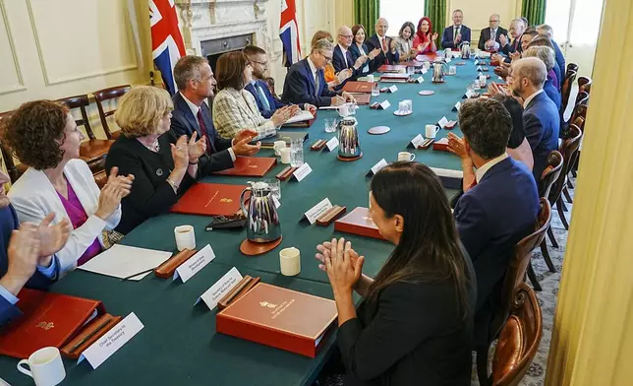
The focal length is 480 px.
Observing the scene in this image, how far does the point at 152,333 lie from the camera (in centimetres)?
132

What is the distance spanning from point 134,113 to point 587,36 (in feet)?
27.1

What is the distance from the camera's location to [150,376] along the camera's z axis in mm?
1158

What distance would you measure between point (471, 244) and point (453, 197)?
0.52 meters

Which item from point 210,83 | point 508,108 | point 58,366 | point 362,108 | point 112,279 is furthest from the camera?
point 362,108

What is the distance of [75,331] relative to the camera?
1295 millimetres

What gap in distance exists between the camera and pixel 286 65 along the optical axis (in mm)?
7207

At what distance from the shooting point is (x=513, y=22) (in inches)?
276

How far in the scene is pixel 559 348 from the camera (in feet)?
3.24

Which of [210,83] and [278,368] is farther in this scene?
[210,83]

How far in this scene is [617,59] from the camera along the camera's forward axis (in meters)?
0.70

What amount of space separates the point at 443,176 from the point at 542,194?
0.46m

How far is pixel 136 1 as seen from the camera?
16.0 ft

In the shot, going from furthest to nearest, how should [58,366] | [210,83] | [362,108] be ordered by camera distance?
[362,108] > [210,83] > [58,366]

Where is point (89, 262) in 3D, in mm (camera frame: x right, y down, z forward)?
(-801, 245, 1710)

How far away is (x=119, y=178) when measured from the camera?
6.45ft

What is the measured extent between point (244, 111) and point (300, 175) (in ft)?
3.72

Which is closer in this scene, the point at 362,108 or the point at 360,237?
the point at 360,237

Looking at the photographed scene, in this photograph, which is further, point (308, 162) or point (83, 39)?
point (83, 39)

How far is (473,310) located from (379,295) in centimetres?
26

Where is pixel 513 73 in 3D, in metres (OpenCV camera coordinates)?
(1.27, -0.77, 3.11)

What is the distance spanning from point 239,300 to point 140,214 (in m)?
1.02

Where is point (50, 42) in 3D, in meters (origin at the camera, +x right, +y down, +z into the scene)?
(-2.25, -1.27, 4.09)
